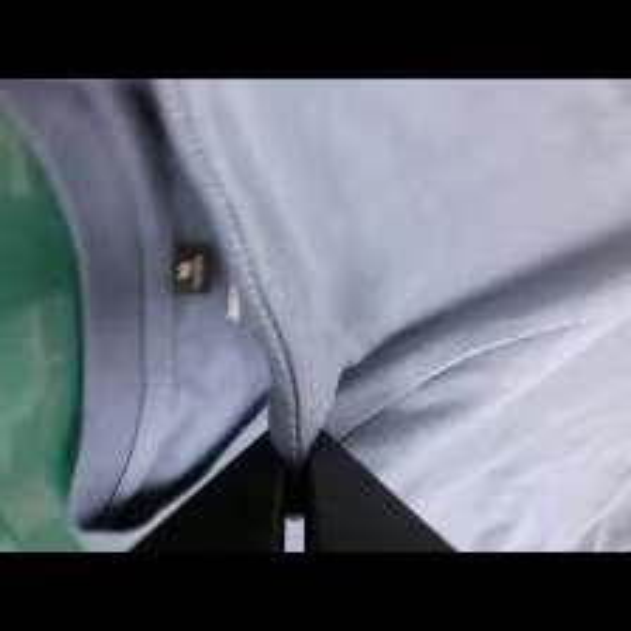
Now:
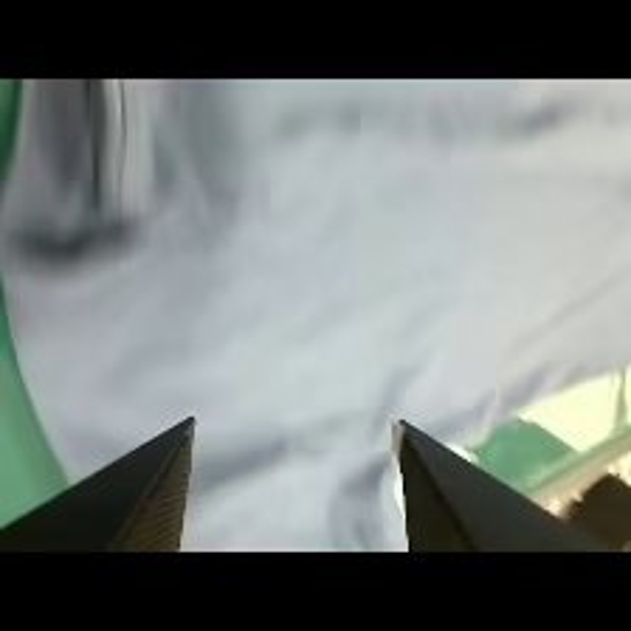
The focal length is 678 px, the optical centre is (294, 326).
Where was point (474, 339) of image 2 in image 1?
[567, 489]
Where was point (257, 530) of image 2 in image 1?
out of view
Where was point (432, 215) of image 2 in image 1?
[500, 386]
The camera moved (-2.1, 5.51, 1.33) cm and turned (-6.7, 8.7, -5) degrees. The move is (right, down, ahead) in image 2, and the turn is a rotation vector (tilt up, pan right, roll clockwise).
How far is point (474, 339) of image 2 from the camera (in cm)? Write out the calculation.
In image 1: (567, 489)
Lens distortion: small
Corrected for the turn = (567, 489) rotated by (6.7, -8.7, 5) degrees = (438, 419)
Parallax in y = 419 − 339 = 80 px
Pixels from centre = 419 − 326 = 93 px
Depth = (focal length × move down − pixels from centre × move ahead) / parallax = (678 × 5.51 − 93 × 1.33) / 80 = (3735.78 − 123.69) / 80 = 3612.09 / 80 = 45.2 cm
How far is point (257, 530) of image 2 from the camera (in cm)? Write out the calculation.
In image 1: out of view, so can't triangulate
Estimated depth ≈ 40.0 cm
